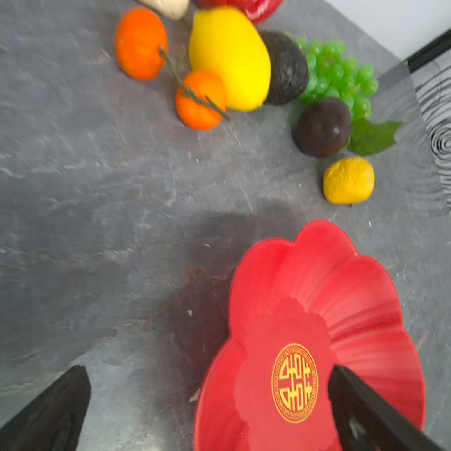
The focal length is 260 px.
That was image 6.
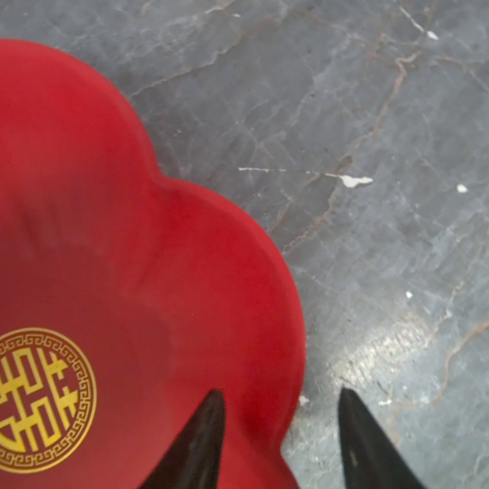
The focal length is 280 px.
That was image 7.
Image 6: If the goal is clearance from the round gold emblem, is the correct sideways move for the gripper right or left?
Left

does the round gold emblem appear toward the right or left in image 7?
Left

